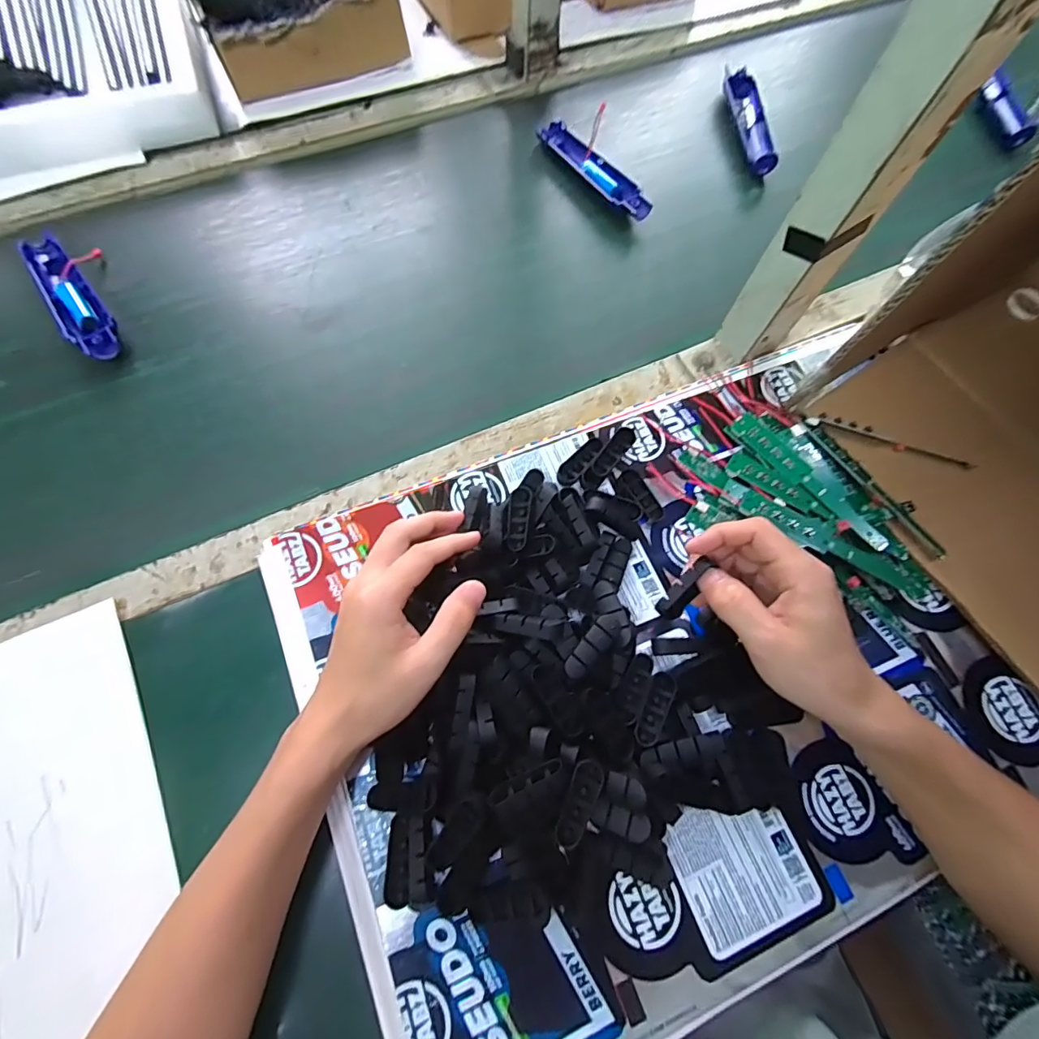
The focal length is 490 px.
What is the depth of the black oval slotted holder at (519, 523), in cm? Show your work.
Opposite edges: (523, 485), (515, 553)
Physical span ≈ 4.9 cm
Span in the image = √((523 - 515)² + (553 - 485)²) = 68 px
Depth = focal length · physical span / span in the image = 490 · 4.9 / 68 = 35.3 cm
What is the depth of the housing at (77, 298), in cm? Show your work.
Opposite edges: (50, 235), (110, 361)
Physical span ≈ 12.9 cm
Span in the image = √((110 - 50)² + (361 - 235)²) = 140 px
Depth = focal length · physical span / span in the image = 490 · 12.9 / 140 = 45.1 cm
